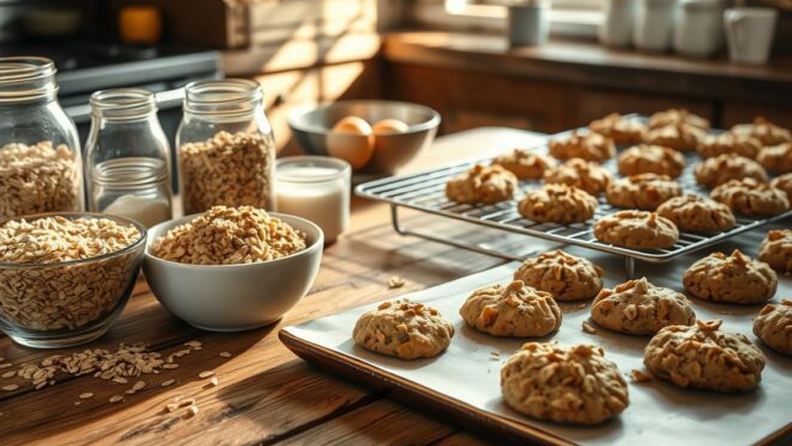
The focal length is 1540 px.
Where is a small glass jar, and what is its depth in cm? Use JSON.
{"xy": [18, 143], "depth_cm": 126.8}
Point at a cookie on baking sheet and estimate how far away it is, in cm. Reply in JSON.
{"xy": [563, 383], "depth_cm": 100.8}
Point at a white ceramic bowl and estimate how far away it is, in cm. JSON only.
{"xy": [235, 282], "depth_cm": 115.4}
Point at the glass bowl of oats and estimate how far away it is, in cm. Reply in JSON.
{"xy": [52, 274], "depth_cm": 112.1}
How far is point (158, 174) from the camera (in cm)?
132.3
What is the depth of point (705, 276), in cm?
120.9
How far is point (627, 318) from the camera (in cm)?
113.0
